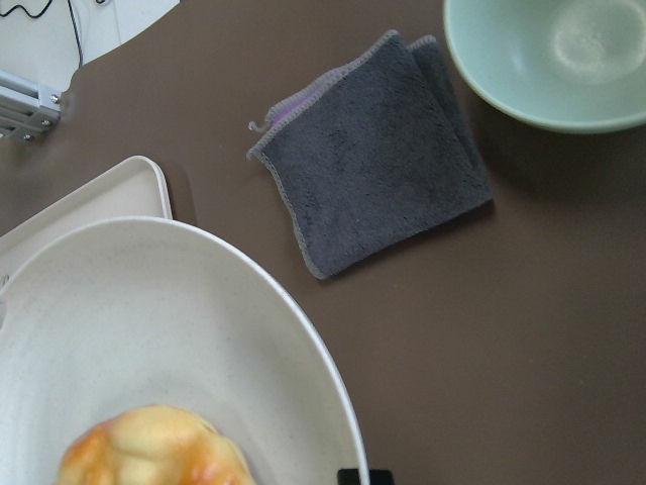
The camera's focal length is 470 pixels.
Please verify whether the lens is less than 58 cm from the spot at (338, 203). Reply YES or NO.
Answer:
YES
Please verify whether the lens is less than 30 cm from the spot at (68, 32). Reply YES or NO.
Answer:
NO
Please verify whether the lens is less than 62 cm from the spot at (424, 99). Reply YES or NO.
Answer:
YES
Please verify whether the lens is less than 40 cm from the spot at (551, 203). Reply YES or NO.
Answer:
YES
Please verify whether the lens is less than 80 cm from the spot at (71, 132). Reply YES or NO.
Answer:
YES
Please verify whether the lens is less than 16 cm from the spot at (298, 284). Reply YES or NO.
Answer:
NO
